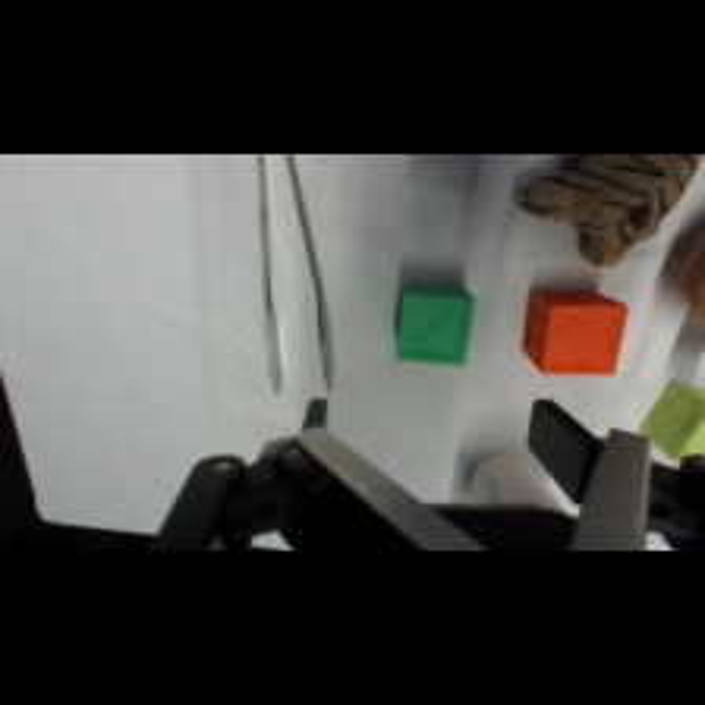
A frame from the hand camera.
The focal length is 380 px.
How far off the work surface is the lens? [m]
The camera is at 0.344 m.
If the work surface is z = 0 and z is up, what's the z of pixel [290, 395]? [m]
Its height is 0.000 m.
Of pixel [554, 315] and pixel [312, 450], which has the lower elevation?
It's pixel [554, 315].
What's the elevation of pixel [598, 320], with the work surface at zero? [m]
Its height is 0.051 m.
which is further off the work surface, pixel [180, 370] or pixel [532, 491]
Pixel [532, 491] is higher.
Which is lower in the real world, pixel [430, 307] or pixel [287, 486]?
It's pixel [430, 307].
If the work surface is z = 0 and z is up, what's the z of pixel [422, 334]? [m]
Its height is 0.050 m.
